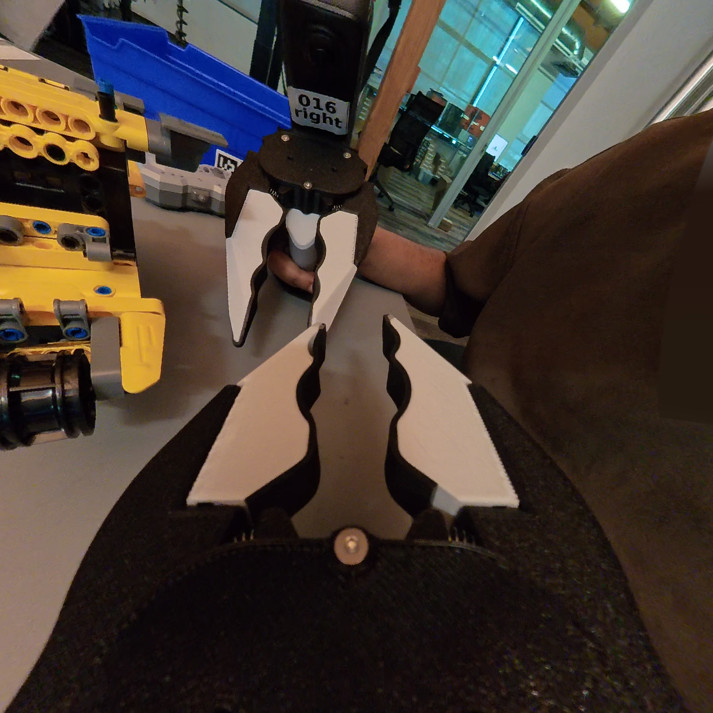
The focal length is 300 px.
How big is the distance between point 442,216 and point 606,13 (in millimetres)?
2258

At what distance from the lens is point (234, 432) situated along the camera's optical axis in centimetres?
7.8

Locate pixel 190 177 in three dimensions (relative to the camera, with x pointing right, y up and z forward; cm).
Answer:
(-16.9, 18.2, 30.4)

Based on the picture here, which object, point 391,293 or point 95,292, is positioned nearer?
point 95,292

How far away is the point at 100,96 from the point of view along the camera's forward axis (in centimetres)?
10.7

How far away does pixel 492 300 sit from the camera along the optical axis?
1.045ft

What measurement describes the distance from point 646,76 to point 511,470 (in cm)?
355.5

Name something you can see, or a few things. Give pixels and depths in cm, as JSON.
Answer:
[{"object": "blue bin", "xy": [173, 81], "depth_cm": 30.6}]

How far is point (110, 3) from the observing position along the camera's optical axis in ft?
10.605

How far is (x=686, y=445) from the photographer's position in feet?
0.510

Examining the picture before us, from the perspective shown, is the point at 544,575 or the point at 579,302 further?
the point at 579,302

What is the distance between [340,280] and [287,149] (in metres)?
0.104

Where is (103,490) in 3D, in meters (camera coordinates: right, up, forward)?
(-0.115, -0.061, 0.136)

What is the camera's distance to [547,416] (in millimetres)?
224

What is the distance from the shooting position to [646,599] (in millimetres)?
151

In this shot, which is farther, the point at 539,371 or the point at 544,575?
the point at 539,371

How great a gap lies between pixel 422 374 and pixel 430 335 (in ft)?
4.292

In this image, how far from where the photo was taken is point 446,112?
4.363m
